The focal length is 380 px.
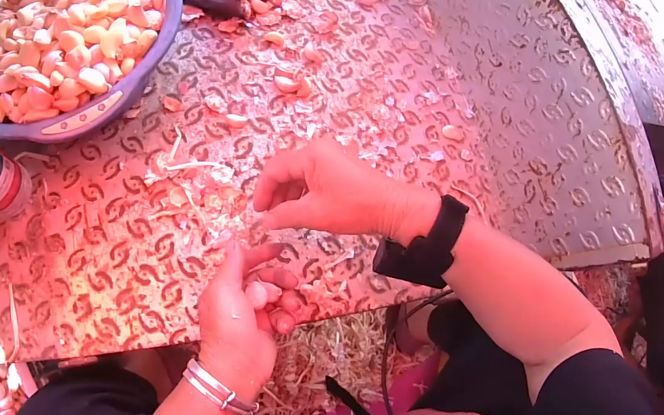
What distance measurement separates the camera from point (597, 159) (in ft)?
1.100

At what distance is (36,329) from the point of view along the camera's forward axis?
11.42 inches

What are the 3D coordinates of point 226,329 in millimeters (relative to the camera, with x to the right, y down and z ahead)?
(-74, 86, 251)

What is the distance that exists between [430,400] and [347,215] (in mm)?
339

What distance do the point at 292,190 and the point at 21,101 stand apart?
27.1cm

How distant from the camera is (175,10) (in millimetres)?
321

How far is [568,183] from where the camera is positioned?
1.241 ft

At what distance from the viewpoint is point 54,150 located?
1.120 ft

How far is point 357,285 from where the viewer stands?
1.321 ft

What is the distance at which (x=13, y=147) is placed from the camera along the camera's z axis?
32.6cm

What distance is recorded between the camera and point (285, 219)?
301 millimetres

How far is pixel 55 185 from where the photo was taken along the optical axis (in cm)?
33.7

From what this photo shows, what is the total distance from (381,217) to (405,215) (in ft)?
0.061

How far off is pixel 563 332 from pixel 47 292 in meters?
0.484

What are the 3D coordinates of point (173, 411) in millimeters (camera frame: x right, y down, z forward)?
(-108, 143, 222)

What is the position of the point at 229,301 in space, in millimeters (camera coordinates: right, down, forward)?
(-74, 68, 263)
